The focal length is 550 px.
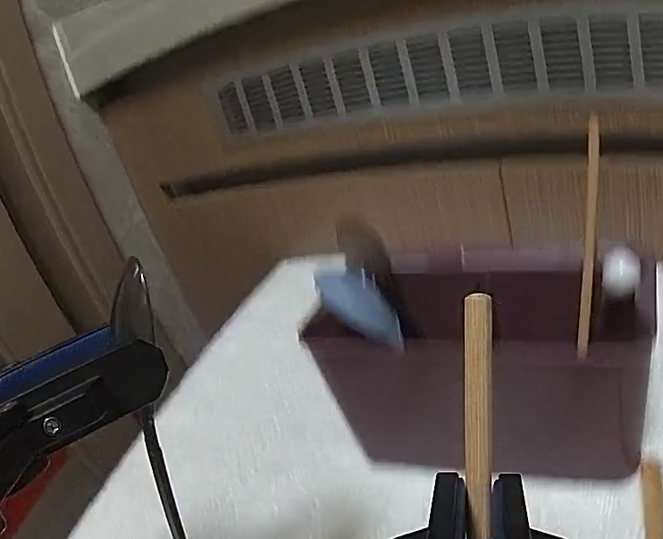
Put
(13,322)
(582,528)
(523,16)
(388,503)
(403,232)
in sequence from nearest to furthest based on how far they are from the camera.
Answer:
(582,528) < (388,503) < (523,16) < (403,232) < (13,322)

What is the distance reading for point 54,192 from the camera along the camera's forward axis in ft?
2.044

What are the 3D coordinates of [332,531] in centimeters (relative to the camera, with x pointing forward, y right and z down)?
(30.9, -0.5, 15.7)

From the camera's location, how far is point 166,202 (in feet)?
2.327

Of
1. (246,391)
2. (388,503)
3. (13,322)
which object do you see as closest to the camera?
(388,503)

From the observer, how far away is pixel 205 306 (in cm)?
79.6

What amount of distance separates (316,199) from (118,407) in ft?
1.476

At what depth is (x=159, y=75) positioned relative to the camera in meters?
0.593

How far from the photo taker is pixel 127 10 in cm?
67.5

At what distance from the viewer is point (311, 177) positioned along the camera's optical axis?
0.573 meters

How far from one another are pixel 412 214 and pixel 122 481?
359 mm

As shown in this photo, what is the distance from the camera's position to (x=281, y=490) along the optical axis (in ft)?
1.156

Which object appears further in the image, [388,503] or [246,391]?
[246,391]

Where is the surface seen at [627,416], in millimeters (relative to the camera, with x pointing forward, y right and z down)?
(231, 142, 70)

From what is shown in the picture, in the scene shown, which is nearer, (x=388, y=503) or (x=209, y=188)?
(x=388, y=503)

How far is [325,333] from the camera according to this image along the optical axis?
1.039 ft

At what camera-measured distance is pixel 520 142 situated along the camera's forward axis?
0.435 meters

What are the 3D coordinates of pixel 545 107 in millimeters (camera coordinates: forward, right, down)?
(401, 162, -133)

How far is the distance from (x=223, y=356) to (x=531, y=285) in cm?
31.5

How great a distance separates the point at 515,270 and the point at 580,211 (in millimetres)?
179

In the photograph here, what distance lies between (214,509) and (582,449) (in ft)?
0.828

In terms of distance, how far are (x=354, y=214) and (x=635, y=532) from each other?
408 millimetres

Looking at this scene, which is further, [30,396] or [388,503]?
[388,503]
